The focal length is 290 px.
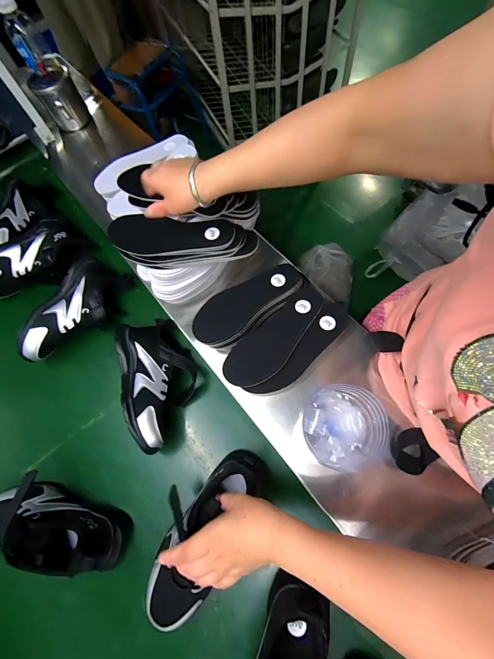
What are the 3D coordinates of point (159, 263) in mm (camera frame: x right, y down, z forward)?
(-141, -107, 468)

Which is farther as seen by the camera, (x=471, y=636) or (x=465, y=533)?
(x=465, y=533)

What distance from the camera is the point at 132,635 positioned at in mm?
373

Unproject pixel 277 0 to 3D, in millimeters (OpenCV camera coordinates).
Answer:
(119, -1278, 1124)

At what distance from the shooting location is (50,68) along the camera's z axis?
0.727 metres

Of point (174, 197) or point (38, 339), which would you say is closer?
point (174, 197)

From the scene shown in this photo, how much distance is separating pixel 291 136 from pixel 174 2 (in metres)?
2.472

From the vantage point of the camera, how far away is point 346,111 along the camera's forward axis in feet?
0.876

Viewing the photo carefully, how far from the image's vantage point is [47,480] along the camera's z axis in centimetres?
45.4

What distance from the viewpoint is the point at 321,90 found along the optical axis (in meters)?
1.430

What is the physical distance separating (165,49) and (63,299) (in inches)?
67.01

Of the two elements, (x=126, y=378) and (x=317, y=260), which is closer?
(x=126, y=378)

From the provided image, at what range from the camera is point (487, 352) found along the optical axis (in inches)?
7.41

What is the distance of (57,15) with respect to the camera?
132.0cm

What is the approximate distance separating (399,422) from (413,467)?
0.087 metres

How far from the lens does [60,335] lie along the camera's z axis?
1.635 ft

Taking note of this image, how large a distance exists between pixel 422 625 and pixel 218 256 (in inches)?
17.69

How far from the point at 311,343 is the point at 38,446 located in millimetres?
484

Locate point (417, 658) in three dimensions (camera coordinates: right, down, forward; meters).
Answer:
(0.125, 0.243, 0.213)

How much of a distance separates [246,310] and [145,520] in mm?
352

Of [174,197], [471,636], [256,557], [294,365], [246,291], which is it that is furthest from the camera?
[246,291]

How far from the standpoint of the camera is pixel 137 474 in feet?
1.524

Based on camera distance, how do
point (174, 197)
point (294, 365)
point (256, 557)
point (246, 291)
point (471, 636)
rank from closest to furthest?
point (471, 636), point (256, 557), point (174, 197), point (294, 365), point (246, 291)
